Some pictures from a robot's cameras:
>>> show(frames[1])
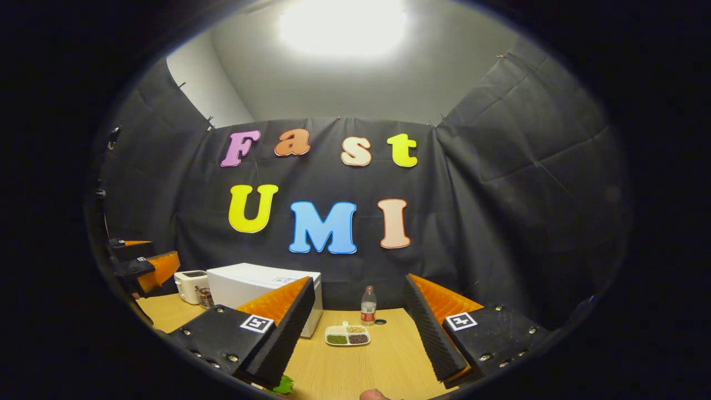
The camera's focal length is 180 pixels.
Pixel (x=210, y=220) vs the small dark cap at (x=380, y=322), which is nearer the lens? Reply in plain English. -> Depth-wise, of pixel (x=210, y=220) and the small dark cap at (x=380, y=322), the nearer is the small dark cap at (x=380, y=322).
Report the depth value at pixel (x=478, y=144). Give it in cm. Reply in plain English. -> The distance from the camera to pixel (x=478, y=144) is 73.8 centimetres.
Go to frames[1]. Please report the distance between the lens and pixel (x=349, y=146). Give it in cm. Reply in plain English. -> The z-distance from the camera to pixel (x=349, y=146) is 105.6 centimetres.
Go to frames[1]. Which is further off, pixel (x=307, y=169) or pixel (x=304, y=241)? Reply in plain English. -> Given pixel (x=307, y=169) and pixel (x=304, y=241), the farther one from the lens is pixel (x=307, y=169).
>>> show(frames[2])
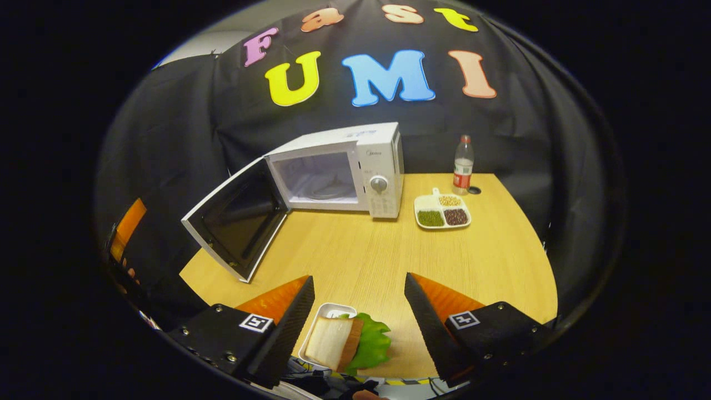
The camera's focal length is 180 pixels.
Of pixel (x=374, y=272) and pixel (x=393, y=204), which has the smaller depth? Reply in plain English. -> Of the two, pixel (x=374, y=272) and pixel (x=393, y=204), the one nearest the camera is pixel (x=374, y=272).
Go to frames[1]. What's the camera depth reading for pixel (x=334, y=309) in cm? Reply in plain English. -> Pixel (x=334, y=309) appears at a camera distance of 74.1 centimetres.
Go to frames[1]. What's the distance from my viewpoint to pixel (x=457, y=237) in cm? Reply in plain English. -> The distance between the lens and pixel (x=457, y=237) is 82.9 centimetres.
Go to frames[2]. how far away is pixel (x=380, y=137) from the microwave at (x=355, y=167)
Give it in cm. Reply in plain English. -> The 3D distance between the microwave at (x=355, y=167) and pixel (x=380, y=137) comes to 10.3 centimetres.
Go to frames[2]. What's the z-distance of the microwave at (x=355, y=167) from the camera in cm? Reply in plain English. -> The range from the camera to the microwave at (x=355, y=167) is 44.1 centimetres.
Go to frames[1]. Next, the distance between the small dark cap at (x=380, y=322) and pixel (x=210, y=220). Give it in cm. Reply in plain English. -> The distance of the small dark cap at (x=380, y=322) from pixel (x=210, y=220) is about 111.7 centimetres.
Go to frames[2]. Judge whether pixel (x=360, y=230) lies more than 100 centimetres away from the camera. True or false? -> False.
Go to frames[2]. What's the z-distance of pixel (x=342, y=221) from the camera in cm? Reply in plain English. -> Along the camera's viewing axis, pixel (x=342, y=221) is 51.2 centimetres out.
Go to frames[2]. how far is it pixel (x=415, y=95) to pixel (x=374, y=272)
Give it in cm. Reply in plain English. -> The direct distance between pixel (x=415, y=95) and pixel (x=374, y=272) works out to 70.9 centimetres.
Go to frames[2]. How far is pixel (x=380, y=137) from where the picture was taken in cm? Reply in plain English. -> The estimated depth of pixel (x=380, y=137) from the camera is 39.1 centimetres.
